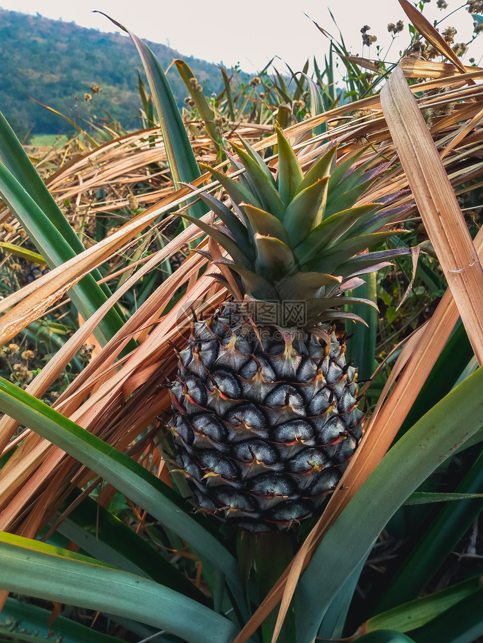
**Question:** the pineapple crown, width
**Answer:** 13.6 centimeters

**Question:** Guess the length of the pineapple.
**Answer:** Estimated 25.0 centimeters.

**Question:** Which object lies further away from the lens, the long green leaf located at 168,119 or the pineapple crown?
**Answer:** I'd go with the long green leaf.

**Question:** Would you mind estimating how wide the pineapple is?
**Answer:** 10.8 centimeters or so.

